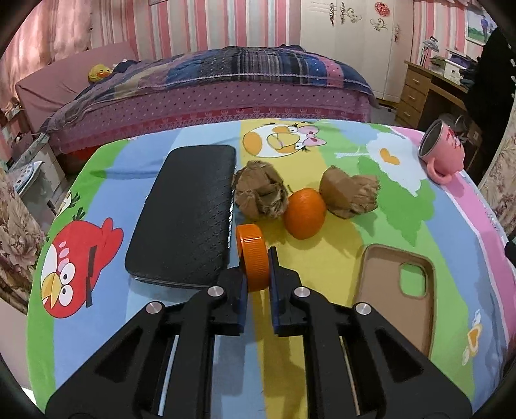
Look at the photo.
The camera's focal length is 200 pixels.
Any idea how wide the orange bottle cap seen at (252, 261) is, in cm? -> Approximately 1.3 cm.
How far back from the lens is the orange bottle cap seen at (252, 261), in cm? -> Approximately 9.1 cm.
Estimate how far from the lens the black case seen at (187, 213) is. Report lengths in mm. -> Approximately 153 mm.
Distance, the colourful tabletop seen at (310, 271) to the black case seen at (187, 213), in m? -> Approximately 0.104 m.
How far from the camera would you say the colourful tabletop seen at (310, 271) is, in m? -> Approximately 0.135 m.
